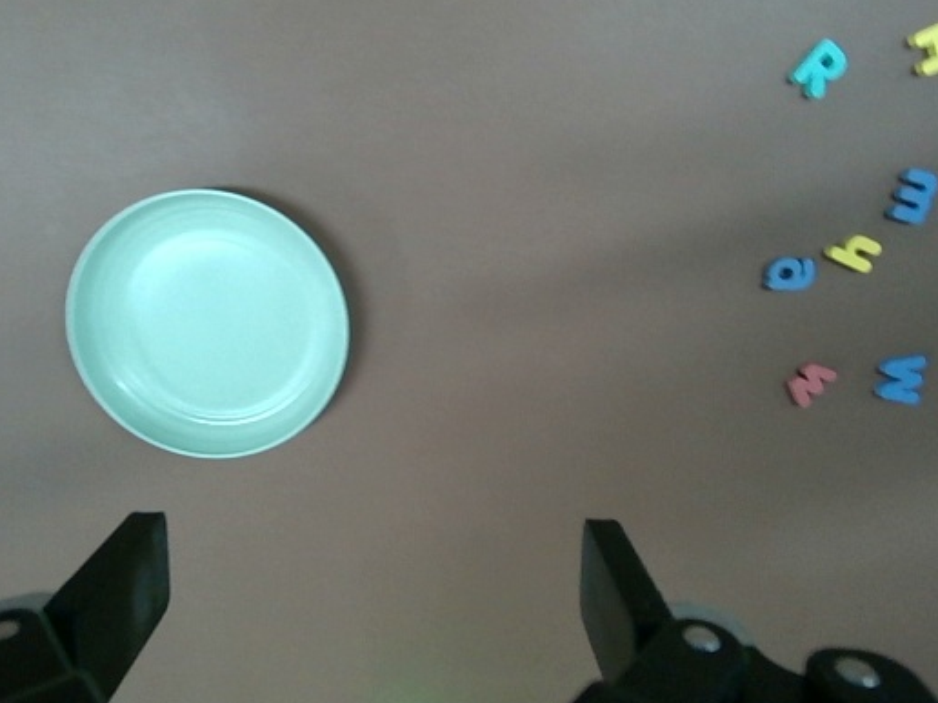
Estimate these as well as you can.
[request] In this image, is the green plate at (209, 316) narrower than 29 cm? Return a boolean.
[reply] true
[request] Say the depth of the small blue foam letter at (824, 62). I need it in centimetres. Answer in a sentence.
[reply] In this image, the depth of the small blue foam letter at (824, 62) is roughly 49.5 cm.
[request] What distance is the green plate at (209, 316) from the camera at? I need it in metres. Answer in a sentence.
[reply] From the viewpoint of this photo, the green plate at (209, 316) is 0.520 m away.
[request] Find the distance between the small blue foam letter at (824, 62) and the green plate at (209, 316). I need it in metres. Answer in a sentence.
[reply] The 3D distance between the small blue foam letter at (824, 62) and the green plate at (209, 316) comes to 0.478 m.
